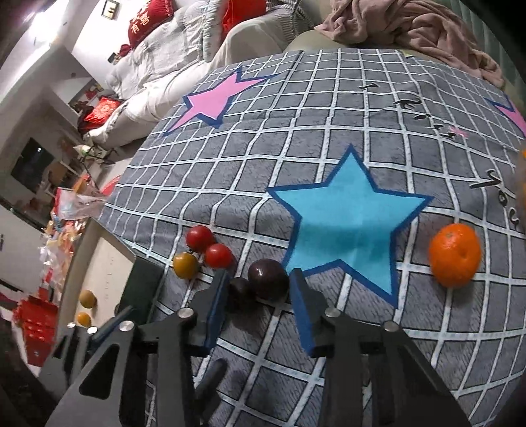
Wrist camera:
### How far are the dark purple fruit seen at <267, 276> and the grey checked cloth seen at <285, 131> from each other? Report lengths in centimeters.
Around 15.6 cm, point to point.

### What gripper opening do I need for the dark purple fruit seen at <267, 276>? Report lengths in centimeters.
Roughly 2.3 cm.

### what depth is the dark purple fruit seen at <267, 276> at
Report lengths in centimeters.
Estimated at 11.7 cm.

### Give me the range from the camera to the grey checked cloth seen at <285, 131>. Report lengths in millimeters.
Around 199 mm.

